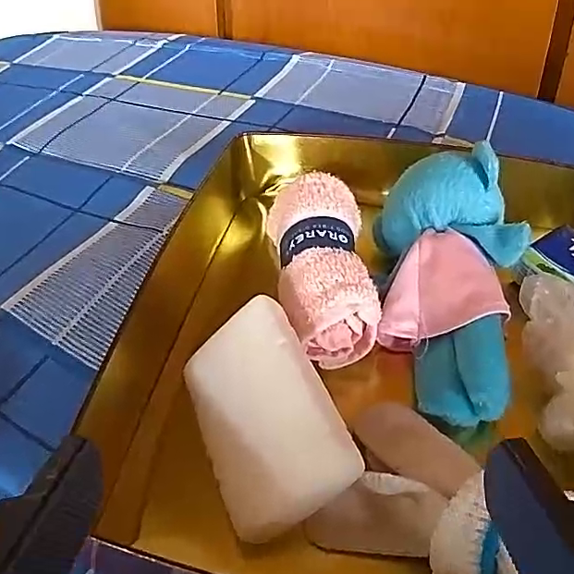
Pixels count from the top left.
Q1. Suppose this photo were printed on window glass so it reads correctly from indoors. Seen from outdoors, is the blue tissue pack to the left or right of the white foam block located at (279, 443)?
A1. left

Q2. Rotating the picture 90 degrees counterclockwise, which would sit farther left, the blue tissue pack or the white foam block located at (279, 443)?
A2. the blue tissue pack

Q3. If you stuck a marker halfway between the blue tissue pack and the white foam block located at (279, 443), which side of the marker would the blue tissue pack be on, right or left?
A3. right

